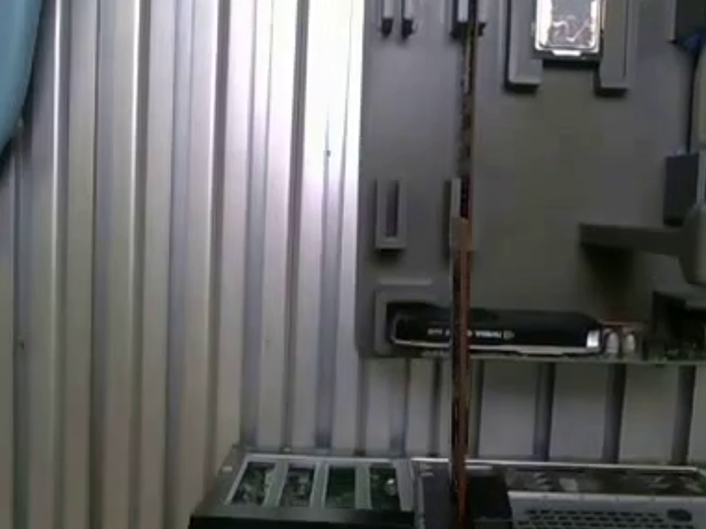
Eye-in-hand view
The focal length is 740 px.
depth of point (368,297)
382 millimetres
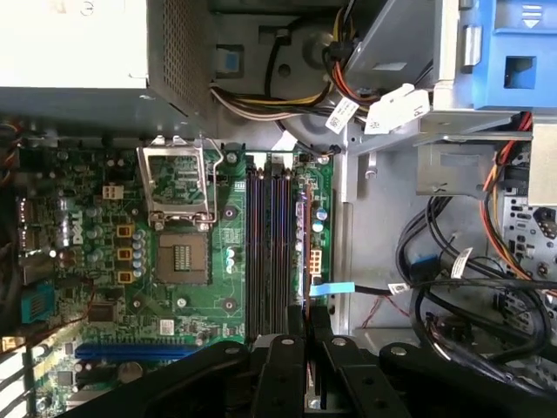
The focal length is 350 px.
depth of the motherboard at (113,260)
275 millimetres
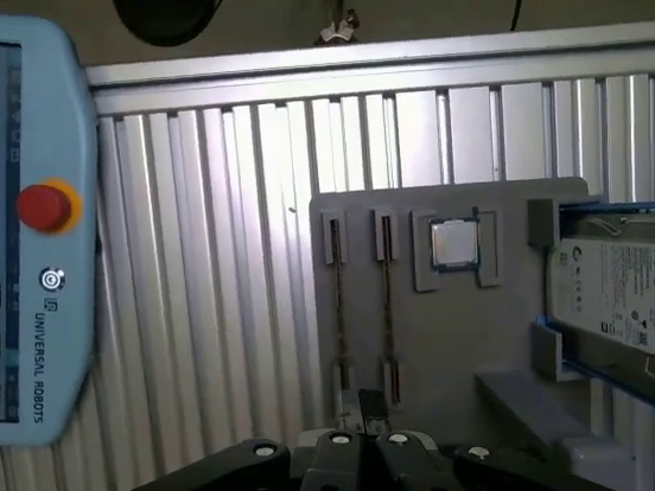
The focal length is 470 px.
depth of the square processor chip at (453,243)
336 millimetres
